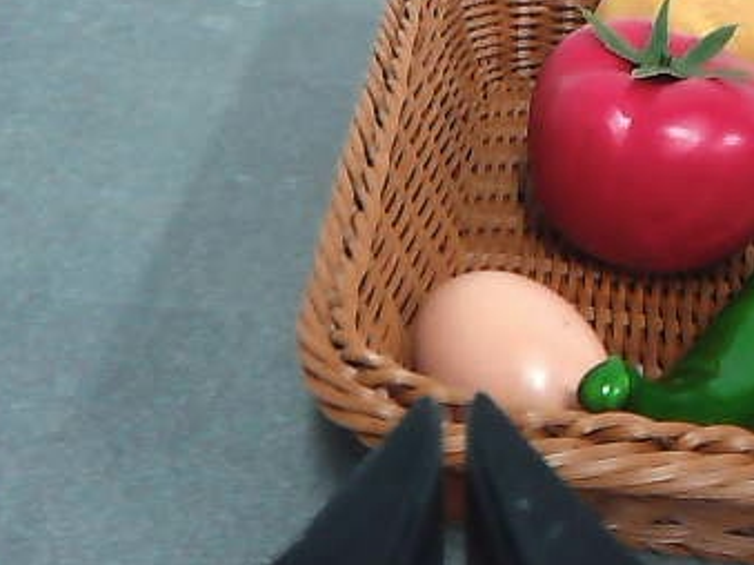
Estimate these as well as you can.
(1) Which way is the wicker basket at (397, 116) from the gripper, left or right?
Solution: left
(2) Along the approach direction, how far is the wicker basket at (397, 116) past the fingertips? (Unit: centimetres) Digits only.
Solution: 18.0
